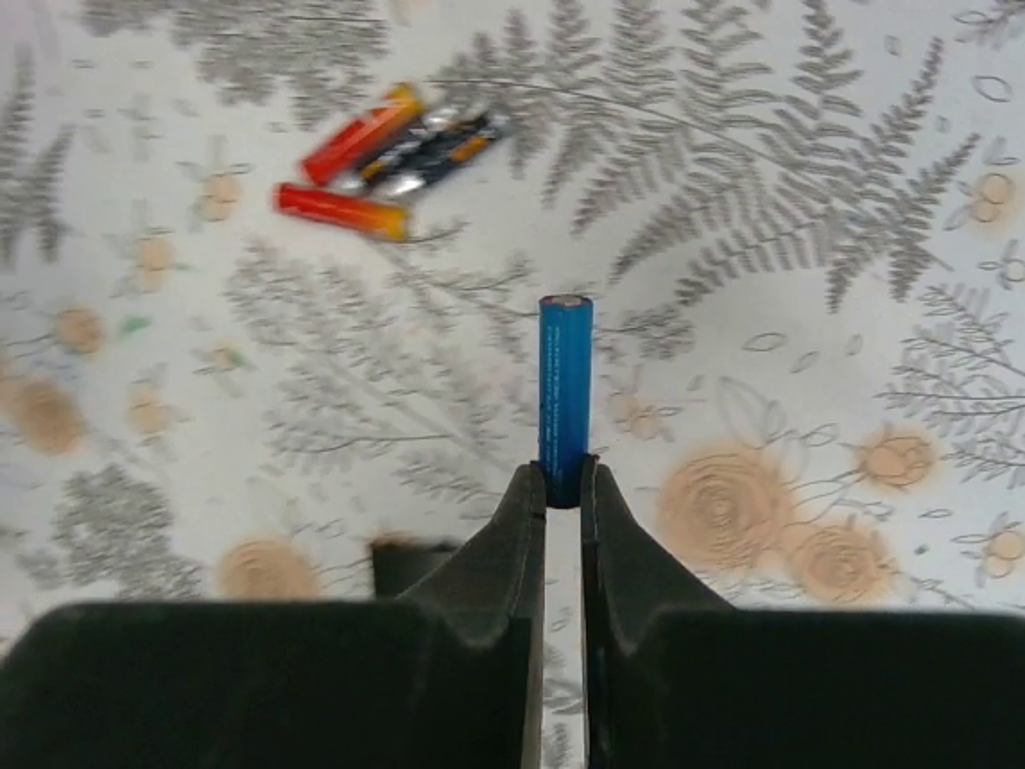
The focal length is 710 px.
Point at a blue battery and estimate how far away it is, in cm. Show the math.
Pixel: (565, 395)
Endpoints: (564, 508), (566, 296)
Apparent size = √((566 − 564)² + (508 − 296)²) = 212 px
Physical size ≈ 4.2 cm
Depth = focal length × physical size / apparent size = 710 × 4.2 / 212 = 14.1 cm
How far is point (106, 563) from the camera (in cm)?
27.4
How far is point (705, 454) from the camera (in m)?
0.23
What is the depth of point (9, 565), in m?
0.28
